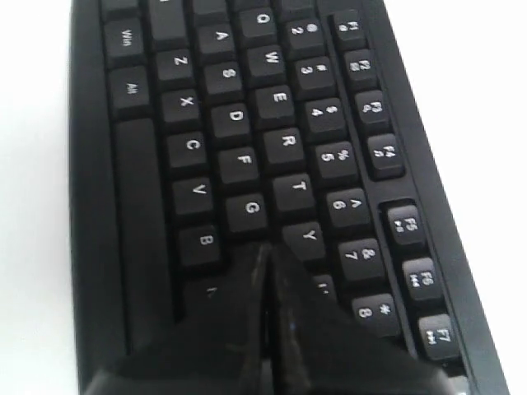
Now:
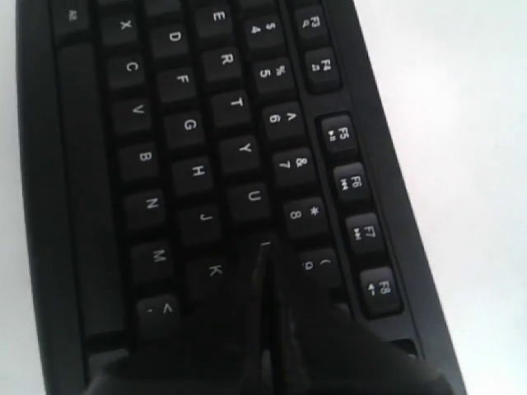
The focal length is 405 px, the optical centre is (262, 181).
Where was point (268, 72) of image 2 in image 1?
[330, 156]
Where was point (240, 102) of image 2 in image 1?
[302, 186]
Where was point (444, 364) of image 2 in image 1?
out of view
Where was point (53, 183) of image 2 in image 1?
[104, 264]
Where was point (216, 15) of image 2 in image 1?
[277, 96]
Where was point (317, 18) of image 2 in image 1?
[378, 103]
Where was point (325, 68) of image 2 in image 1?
[388, 154]
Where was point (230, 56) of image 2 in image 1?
[291, 138]
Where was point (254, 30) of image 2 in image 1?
[315, 114]
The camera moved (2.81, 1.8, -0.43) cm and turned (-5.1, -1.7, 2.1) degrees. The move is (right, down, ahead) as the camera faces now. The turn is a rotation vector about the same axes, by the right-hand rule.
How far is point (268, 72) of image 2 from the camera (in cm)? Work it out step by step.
Same point in image 1: (330, 156)
Lens distortion: small
Without the rotation = (330, 156) rotated by (5.1, 1.7, -2.1) degrees = (342, 117)
Parallax in x = 342 - 268 = 74 px
Pixels from centre = 342 - 262 = 80 px
Depth = (focal length · move right - pixels from centre · move ahead) / parallax = (405 · 2.81 - 80 · (-0.43)) / 74 = (1138.05 - (-34.4)) / 74 = 1172.45 / 74 = 15.8 cm
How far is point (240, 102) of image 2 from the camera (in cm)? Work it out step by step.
Same point in image 1: (302, 186)
Lens distortion: small
Without the rotation = (302, 186) rotated by (5.1, 1.7, -2.1) degrees = (314, 148)
Parallax in x = 314 - 240 = 74 px
Pixels from centre = 314 - 262 = 52 px
Depth = (focal length · move right - pixels from centre · move ahead) / parallax = (405 · 2.81 - 52 · (-0.43)) / 74 = (1138.05 - (-22.36)) / 74 = 1160.41 / 74 = 15.7 cm
